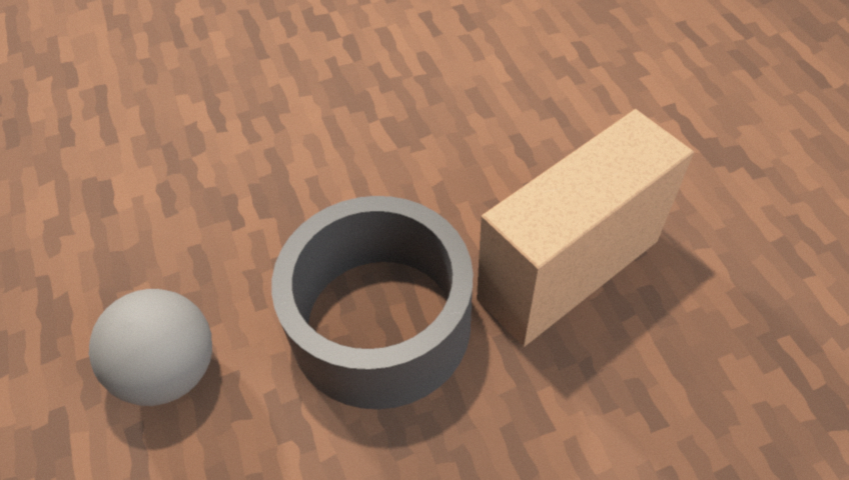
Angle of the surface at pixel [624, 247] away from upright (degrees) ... 0
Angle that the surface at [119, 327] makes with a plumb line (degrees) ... 79
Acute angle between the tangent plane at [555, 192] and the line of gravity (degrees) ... 90
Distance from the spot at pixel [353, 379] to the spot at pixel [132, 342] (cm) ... 10
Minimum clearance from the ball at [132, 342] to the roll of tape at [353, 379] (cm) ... 3
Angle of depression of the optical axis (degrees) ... 56
